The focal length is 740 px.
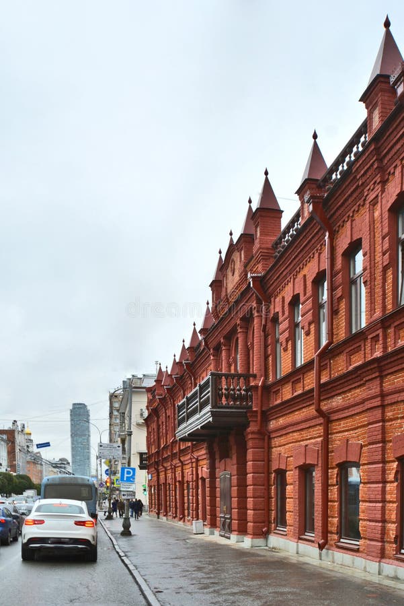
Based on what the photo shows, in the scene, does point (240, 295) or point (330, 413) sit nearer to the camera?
point (330, 413)

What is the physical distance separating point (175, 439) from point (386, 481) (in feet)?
87.6

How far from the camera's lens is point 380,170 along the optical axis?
13.1 metres

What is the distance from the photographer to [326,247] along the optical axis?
15.8 metres

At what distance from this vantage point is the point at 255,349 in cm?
2123

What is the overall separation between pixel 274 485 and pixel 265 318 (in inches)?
180

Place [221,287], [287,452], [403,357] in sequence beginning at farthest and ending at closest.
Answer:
1. [221,287]
2. [287,452]
3. [403,357]

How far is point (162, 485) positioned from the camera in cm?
4628

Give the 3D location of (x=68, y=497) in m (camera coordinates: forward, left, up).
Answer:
(28.95, 5.20, -7.57)

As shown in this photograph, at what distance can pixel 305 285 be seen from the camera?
687 inches

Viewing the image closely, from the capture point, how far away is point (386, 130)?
41.5 ft

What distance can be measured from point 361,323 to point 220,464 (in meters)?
12.0

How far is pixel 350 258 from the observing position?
15078 millimetres

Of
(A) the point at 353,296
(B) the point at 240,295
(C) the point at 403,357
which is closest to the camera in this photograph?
(C) the point at 403,357

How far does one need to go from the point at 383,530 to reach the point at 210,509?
15.3 meters

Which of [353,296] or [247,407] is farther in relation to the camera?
[247,407]

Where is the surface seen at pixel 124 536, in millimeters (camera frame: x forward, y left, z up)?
(27234, 2864, -8556)

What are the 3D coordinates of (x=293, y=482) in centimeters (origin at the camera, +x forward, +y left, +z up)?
(1792, -221, -433)

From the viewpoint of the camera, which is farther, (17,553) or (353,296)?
(17,553)

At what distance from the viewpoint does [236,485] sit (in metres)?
22.0

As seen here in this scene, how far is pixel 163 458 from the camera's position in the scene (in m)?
43.7

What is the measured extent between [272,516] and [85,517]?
18.4 feet

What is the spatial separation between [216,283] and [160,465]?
2085 cm
